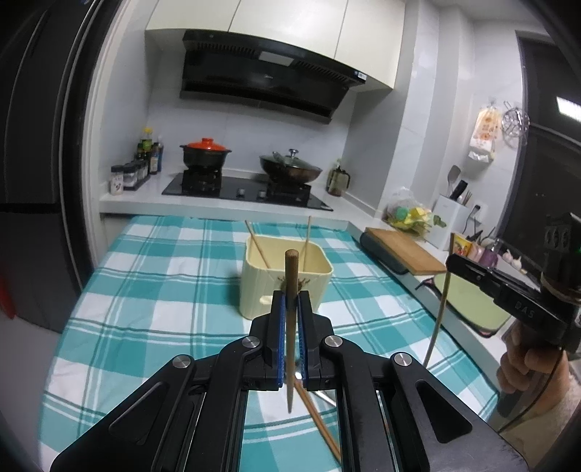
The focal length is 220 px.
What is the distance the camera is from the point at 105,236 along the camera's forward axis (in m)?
0.66

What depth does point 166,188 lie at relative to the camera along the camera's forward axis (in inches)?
32.06

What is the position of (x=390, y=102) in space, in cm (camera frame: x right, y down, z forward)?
(54.8, -74.3, 95.0)

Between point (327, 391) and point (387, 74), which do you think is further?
point (387, 74)

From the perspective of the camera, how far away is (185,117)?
102.9 cm

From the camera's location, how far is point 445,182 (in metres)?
0.93

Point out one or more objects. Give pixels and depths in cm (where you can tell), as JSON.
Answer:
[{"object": "red-lidded pot", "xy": [205, 154], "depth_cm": 87.3}, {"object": "wok", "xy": [291, 171], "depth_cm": 97.0}, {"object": "teal checked cloth", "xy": [163, 291], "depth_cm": 41.4}, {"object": "cream utensil holder", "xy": [257, 287], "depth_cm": 38.1}, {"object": "dark wooden chopstick", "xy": [291, 327]}, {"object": "wooden board", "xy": [403, 251], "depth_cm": 70.6}]

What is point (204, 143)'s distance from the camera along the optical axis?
89.0 cm

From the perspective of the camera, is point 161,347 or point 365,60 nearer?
point 161,347

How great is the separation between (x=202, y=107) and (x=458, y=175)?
1.45 metres

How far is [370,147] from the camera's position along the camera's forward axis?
1.14 meters

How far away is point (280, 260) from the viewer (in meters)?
0.50

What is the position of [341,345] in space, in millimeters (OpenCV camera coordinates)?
(20, 39, 75)

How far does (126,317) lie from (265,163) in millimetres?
878

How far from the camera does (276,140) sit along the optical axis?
1260mm

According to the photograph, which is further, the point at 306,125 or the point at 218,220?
the point at 306,125

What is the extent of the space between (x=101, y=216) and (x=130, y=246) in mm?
300

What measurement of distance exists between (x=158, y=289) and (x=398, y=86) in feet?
4.38
